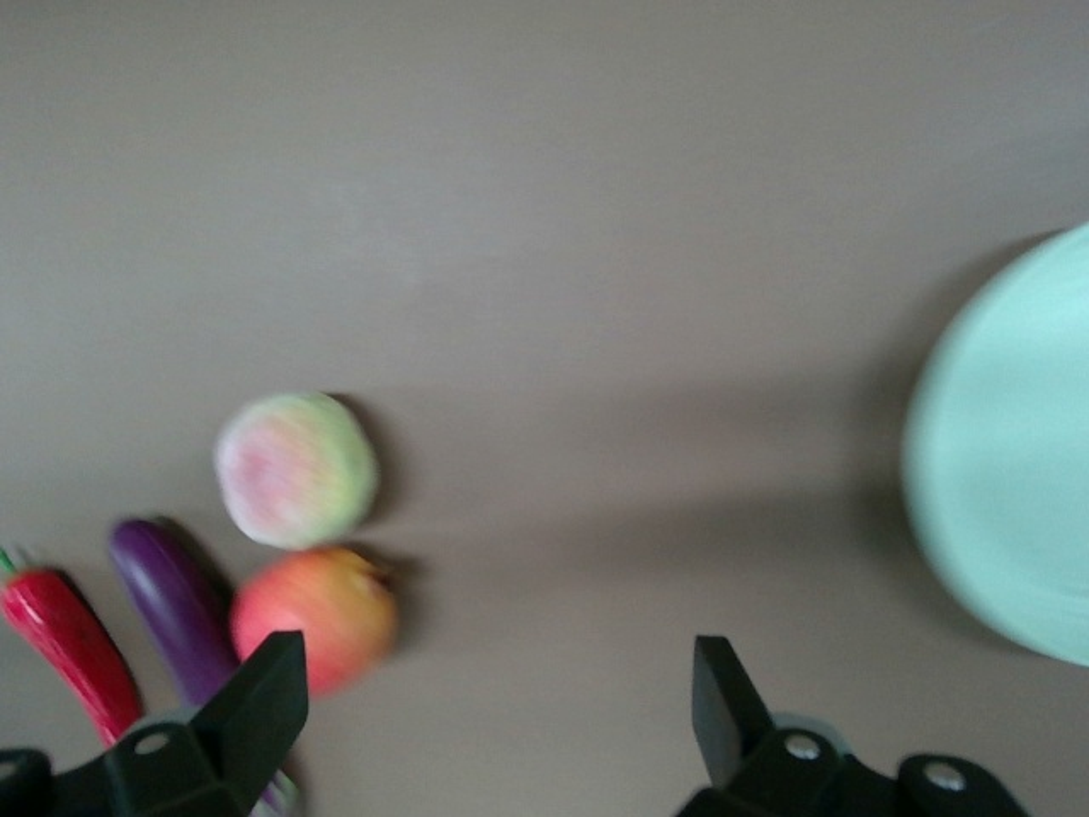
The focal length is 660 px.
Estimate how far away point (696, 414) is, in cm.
35.0
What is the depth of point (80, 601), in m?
0.408
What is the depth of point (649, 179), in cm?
33.5
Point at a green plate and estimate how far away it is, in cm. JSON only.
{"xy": [1013, 462], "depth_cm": 32.6}
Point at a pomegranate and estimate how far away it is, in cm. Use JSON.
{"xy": [315, 617], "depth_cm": 33.0}
